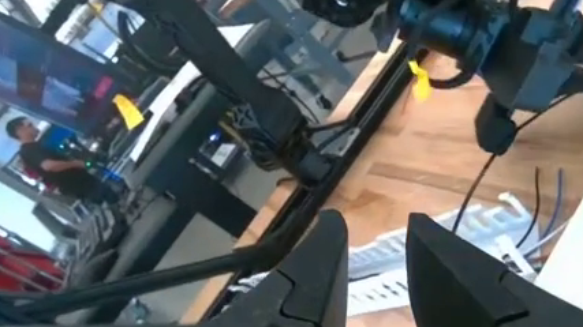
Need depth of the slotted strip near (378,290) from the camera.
Roughly 39.7 cm.
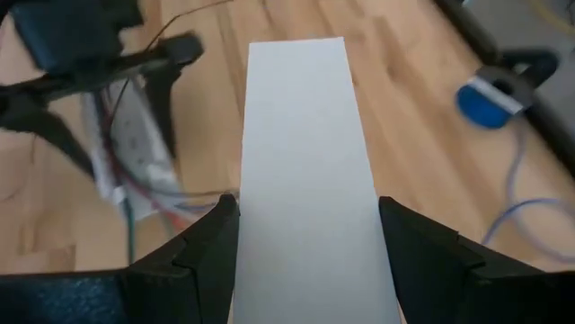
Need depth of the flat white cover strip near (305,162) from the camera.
Roughly 11.3 cm.
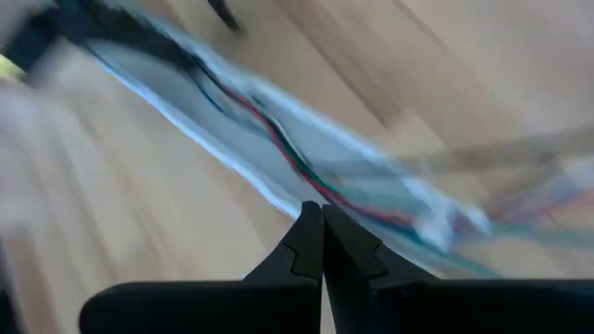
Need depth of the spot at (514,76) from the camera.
Roughly 16.1 cm.
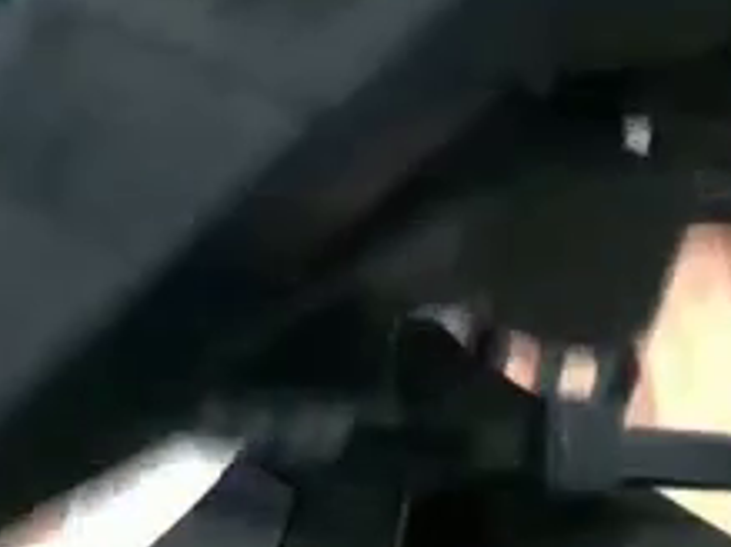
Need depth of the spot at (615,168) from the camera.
Roughly 9.7 cm.
